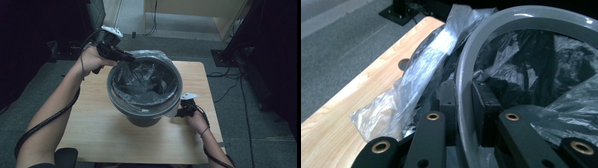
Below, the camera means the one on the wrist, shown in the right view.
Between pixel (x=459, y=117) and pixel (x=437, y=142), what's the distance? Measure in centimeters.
3.4 centimeters.
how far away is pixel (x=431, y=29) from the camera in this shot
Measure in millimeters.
566 millimeters.
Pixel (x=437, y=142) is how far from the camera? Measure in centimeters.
5.6 centimeters.
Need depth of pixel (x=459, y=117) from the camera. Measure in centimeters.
8.8 centimeters.
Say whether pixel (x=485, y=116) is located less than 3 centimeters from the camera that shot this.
No.
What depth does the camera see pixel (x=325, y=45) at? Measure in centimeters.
125.0 centimeters.
